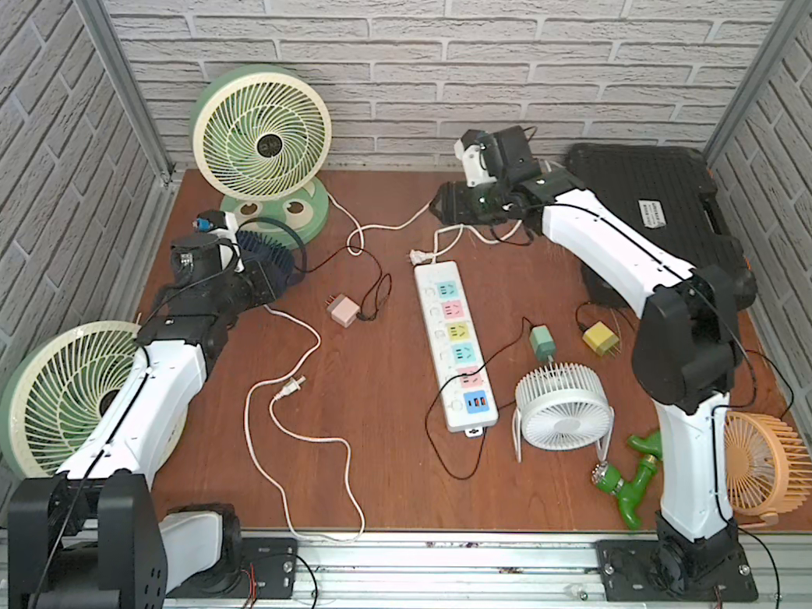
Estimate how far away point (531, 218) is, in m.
0.718
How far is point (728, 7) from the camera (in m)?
0.976
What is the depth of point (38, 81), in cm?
84.2
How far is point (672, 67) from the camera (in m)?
1.070
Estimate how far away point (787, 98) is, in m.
1.003
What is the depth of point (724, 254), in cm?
100.3
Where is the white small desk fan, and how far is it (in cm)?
(560, 406), 77.2 cm
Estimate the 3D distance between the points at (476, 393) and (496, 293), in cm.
21.5
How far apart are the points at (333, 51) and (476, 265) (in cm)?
48.2
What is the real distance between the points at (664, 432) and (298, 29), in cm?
84.3
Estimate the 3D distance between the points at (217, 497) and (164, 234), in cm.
51.7
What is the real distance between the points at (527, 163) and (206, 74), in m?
0.670
